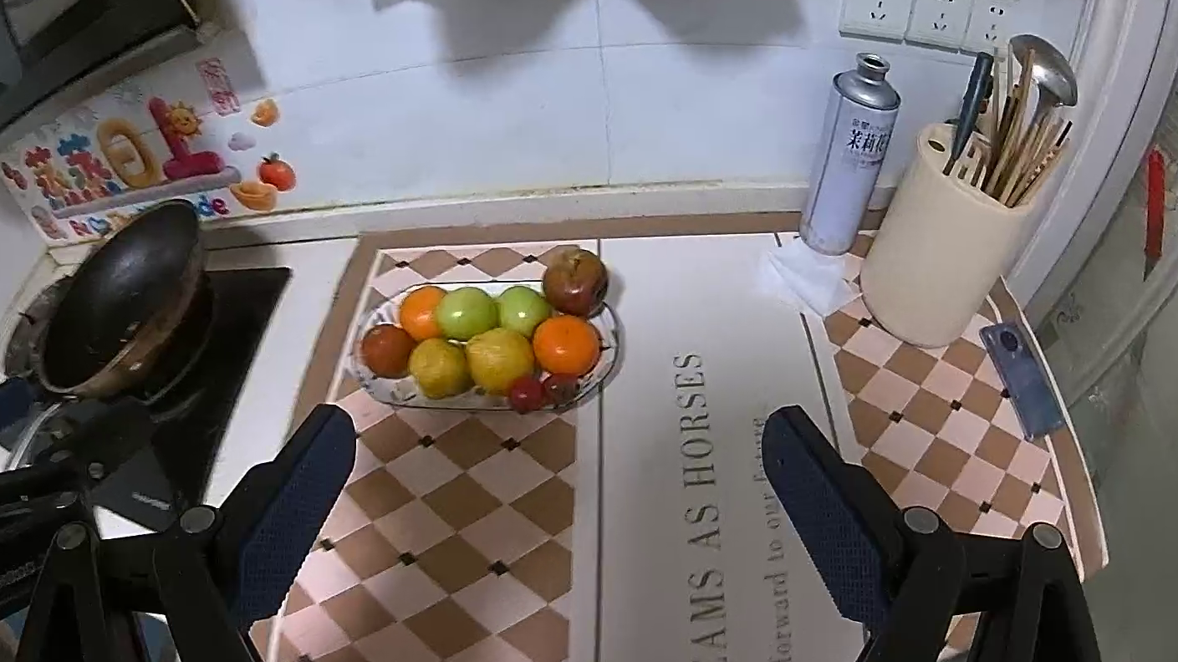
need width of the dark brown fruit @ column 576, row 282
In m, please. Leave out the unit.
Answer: 0.060
